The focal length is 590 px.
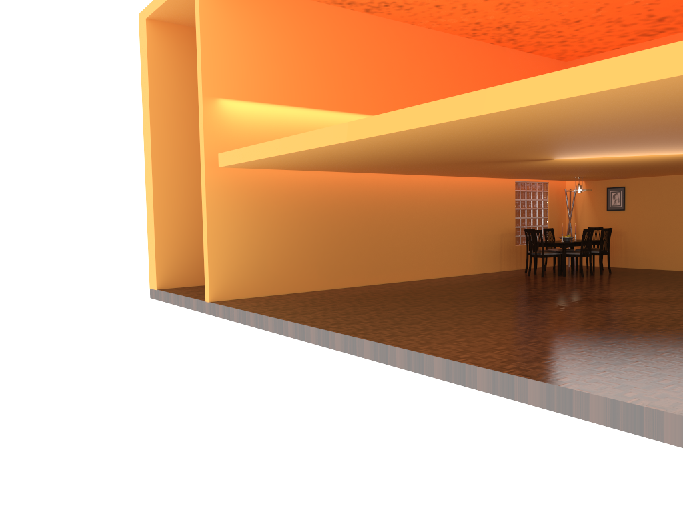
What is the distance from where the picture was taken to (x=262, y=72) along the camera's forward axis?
26.4 ft

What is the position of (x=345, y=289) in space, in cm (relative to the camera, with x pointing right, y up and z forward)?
(6, -50, 881)

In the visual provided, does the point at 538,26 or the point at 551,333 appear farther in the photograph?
the point at 538,26

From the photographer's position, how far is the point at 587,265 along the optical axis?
11263 millimetres

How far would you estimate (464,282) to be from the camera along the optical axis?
31.1 ft

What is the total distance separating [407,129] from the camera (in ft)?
14.9

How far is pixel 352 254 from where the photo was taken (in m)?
9.08

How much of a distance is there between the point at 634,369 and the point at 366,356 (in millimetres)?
2090

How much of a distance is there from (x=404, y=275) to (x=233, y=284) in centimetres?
308

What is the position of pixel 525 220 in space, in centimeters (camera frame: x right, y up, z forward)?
(362, 70, 1161)

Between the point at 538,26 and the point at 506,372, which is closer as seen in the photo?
the point at 506,372

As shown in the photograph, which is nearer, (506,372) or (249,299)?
(506,372)

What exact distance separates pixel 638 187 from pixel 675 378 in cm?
845

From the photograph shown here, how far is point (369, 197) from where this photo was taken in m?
9.25

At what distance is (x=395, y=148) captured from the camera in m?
5.71

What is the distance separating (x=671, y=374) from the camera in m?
3.79

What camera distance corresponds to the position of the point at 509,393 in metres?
3.89

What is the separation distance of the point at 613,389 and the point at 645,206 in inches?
343

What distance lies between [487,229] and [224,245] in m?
5.26

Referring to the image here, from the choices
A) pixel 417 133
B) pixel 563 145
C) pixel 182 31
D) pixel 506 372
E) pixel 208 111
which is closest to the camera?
pixel 506 372

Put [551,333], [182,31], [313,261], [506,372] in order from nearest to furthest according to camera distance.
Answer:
[506,372], [551,333], [313,261], [182,31]

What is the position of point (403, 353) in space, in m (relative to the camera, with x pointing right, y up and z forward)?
(0.49, -0.78, 4.72)

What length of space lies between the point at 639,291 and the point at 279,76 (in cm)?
571
